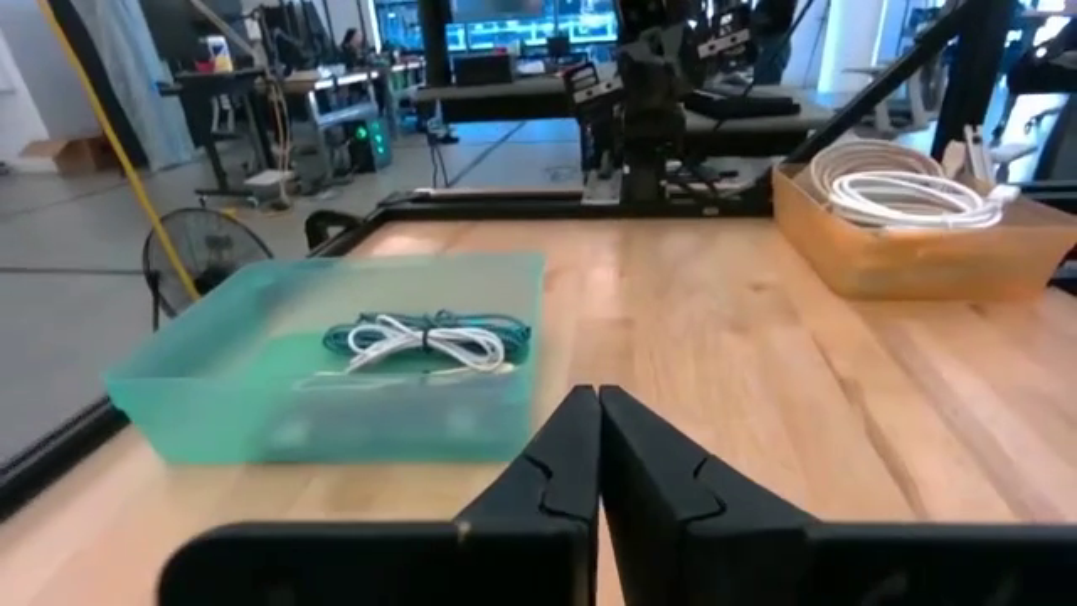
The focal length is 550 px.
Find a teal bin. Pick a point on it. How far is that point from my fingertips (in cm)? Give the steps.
Where the fingertips would meet: pixel (593, 403), depth: about 11.0 cm
Teal bin: pixel (222, 393), depth: about 30.2 cm
Forward = object depth - fingertip depth = 30.2 - 11.0 = 19.2 cm
Right of the fingertips: about -18.9 cm
Down from the fingertips: about 2.8 cm
Total distance = sqrt(forward^2 + right^2 + down^2) = sqrt(19.2^2 + (-18.9)^2 + 2.8^2) = 27.1 cm
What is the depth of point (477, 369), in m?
0.39
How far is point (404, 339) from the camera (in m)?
0.42
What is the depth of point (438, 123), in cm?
116.9
